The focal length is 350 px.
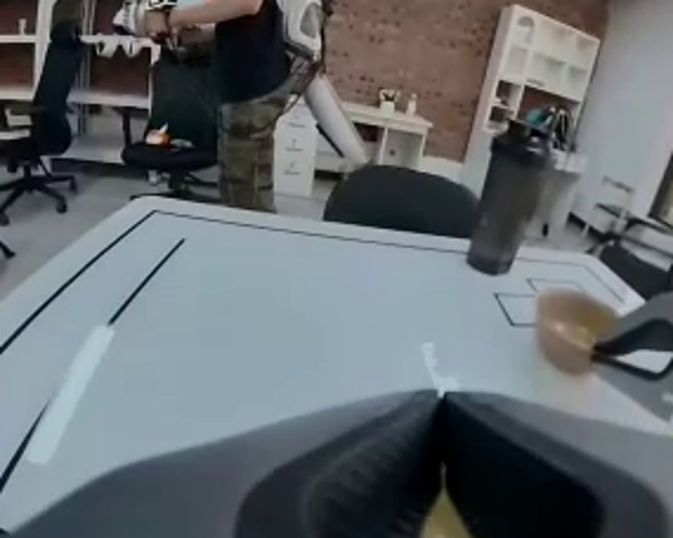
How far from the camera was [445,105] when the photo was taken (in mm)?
2927

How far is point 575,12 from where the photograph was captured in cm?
234.8

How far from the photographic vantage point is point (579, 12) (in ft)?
7.684

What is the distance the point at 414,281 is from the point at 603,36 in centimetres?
401.6

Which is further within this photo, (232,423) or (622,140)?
(622,140)

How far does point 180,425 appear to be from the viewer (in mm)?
250

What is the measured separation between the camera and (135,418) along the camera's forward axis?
0.248 m

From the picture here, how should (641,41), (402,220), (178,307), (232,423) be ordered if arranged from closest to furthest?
1. (232,423)
2. (178,307)
3. (402,220)
4. (641,41)

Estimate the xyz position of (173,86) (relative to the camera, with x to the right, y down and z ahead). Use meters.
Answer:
(-1.091, -1.108, 2.089)

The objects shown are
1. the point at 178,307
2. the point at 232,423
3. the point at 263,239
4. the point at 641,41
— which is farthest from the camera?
the point at 641,41

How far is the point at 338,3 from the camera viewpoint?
97.79 inches

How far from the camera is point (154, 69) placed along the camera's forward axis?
2.061 m

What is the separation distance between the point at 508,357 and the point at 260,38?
1074 mm

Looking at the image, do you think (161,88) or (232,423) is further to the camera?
(161,88)

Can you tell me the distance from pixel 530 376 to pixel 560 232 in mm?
3159

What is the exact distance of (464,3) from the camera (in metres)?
2.430

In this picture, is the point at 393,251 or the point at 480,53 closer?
the point at 393,251

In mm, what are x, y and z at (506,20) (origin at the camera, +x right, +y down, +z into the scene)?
(1369, -2157, 2338)

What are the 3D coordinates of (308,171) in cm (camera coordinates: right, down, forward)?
(-23.8, -75.4, 274.2)

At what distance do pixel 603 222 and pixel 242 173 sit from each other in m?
3.052

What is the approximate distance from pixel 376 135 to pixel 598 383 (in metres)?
3.013

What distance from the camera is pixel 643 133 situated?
6.921ft

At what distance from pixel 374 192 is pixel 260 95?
0.494 metres
